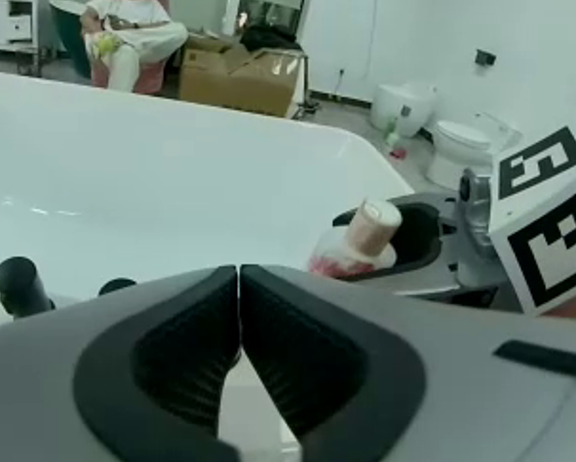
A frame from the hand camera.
Tell me how far into the scene point x=322, y=21 sits, measured from the camera. Report lengths in centimeters.
257 cm or so.
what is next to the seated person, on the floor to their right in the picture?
a big cardboard box
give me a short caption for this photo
A gripper's view over a white tub in a bathroom-like space, with someone seated in the background.
Could you estimate how far point x=445, y=124 is from the camera? Report lengths in centimeters.
The depth is 226 cm.
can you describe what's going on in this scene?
A gripper with black, ribbed fingers is in the foreground, and a second gripper with black and white markers is on the right by a bottle with a pale cap. Behind them is a big white tub. Further back there's a seated person, a cardboard box and white toilet fixtures along the wall.
Is point x=259, y=101 located more distant from the camera compared to the bottle at x=365, y=242?
yes
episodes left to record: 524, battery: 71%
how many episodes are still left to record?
There are 524 episodes left to record.
